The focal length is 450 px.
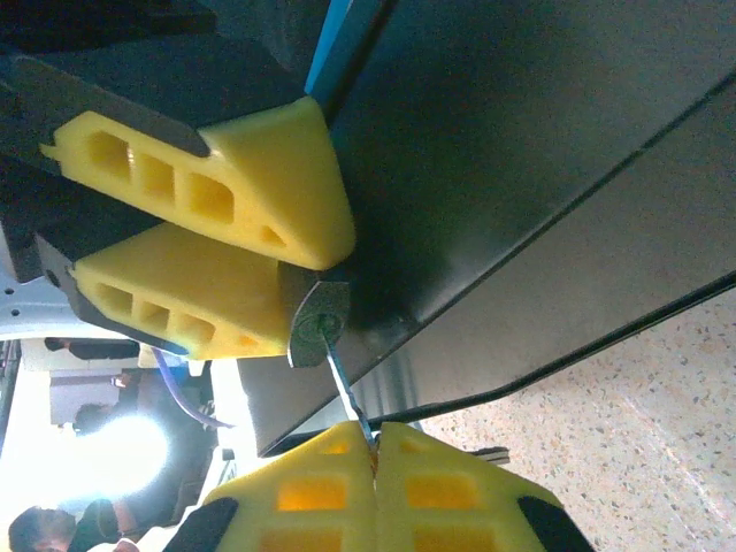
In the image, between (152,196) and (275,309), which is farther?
(275,309)

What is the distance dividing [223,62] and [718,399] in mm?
235

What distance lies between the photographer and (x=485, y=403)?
1.041ft

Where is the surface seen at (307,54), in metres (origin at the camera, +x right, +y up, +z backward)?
(-0.090, 0.329, -0.651)

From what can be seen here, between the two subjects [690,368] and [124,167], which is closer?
[124,167]

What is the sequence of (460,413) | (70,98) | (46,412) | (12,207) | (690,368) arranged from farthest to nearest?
(46,412)
(460,413)
(690,368)
(12,207)
(70,98)

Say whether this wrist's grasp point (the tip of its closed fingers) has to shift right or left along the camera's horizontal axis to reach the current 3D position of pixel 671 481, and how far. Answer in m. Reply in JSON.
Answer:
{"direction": "right", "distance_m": 0.142}

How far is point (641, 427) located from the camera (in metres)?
0.23

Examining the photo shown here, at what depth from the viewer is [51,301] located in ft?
1.24

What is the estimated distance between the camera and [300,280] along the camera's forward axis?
10.5cm

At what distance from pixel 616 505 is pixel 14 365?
15.685ft

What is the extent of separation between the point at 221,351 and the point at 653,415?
8.27 inches

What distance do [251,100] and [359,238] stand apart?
0.151 ft

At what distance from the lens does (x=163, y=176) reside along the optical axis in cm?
9.8

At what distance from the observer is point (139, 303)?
12.4cm

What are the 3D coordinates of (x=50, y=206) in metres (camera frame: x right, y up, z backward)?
(-0.088, 0.021, -0.123)

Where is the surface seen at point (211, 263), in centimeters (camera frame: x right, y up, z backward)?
(-4.6, 0.5, -13.1)

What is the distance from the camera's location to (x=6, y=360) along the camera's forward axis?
374.0 centimetres

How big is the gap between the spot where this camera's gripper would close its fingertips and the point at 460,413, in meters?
0.26

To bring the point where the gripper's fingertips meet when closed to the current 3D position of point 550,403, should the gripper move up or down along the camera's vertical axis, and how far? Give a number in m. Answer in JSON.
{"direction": "down", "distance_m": 0.040}

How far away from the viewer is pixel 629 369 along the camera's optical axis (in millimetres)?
232

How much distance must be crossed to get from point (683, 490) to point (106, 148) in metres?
0.26

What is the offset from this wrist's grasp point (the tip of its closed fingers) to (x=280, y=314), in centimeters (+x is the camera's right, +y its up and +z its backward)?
(-2.7, 2.5, -3.5)

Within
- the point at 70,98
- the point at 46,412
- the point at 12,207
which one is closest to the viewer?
the point at 70,98

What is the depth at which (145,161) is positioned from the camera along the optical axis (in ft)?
0.31

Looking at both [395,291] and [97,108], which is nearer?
[97,108]

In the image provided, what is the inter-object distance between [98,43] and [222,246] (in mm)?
59
